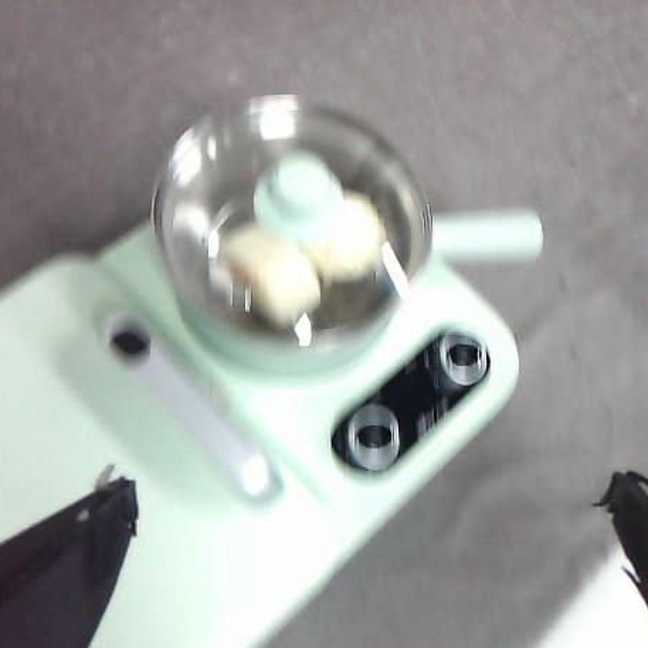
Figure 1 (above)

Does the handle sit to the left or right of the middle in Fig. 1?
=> right
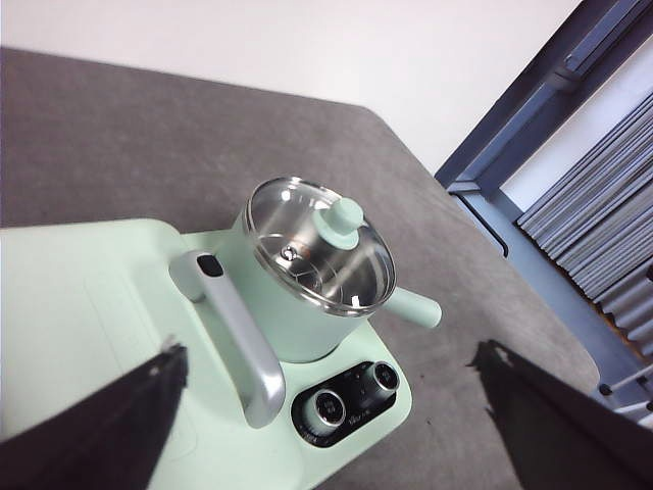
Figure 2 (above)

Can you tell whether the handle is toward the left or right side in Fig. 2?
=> left
